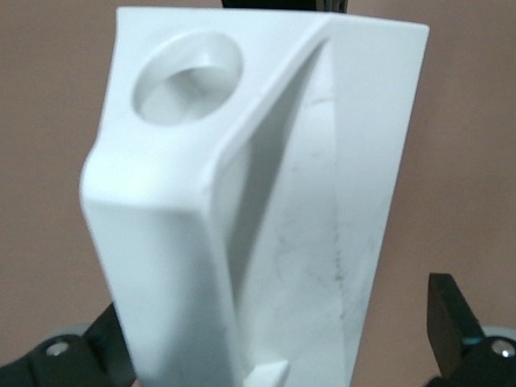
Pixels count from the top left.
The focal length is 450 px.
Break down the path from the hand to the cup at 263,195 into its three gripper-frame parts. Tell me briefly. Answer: Estimate: 6mm left, 48mm up and 38mm back.
